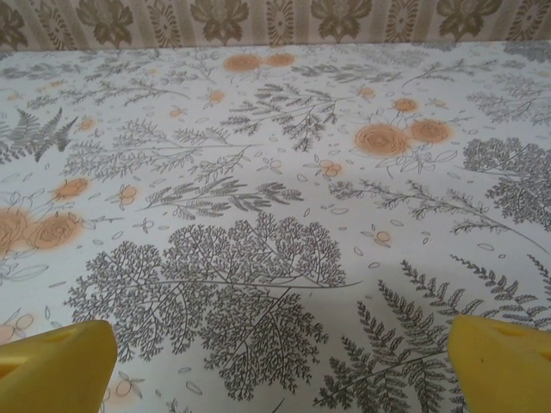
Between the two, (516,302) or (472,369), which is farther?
(516,302)

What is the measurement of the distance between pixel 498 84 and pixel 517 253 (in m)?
0.194

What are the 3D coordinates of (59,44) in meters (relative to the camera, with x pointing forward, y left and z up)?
(0.434, 0.285, 0.212)

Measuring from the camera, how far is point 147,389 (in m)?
0.155

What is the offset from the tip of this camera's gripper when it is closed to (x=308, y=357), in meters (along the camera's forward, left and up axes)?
(0.068, -0.014, -0.037)

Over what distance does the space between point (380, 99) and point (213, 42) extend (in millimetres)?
239

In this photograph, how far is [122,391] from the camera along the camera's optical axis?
0.507 ft

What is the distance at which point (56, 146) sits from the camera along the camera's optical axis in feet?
0.910

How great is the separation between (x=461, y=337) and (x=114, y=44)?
1.616 feet

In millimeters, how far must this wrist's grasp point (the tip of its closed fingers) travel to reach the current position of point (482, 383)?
50

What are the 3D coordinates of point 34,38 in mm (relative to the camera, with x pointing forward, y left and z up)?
(431, 316, 218)

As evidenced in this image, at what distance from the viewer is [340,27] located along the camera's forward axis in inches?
15.72

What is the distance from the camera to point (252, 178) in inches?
9.55

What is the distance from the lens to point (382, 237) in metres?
0.204

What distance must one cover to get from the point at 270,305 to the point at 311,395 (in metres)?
0.047

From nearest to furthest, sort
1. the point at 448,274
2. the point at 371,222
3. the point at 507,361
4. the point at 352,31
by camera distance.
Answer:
the point at 507,361 < the point at 448,274 < the point at 371,222 < the point at 352,31

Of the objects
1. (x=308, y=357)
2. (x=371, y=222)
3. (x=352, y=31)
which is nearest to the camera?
(x=308, y=357)

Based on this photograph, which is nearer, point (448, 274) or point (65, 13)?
point (448, 274)

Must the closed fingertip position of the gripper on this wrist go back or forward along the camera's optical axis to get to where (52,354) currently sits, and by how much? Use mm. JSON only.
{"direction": "back", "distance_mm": 22}

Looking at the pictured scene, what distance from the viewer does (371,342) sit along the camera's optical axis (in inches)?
6.46

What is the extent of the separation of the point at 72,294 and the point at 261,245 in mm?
110

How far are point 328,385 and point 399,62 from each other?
0.316 m

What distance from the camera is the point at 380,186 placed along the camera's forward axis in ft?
0.760

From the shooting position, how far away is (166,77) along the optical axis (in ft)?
1.130

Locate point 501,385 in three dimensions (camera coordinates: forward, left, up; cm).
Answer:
(7.3, -4.9, -4.0)

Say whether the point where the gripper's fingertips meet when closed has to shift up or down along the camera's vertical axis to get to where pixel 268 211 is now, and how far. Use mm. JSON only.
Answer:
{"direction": "up", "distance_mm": 32}

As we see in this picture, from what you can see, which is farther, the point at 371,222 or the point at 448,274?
the point at 371,222
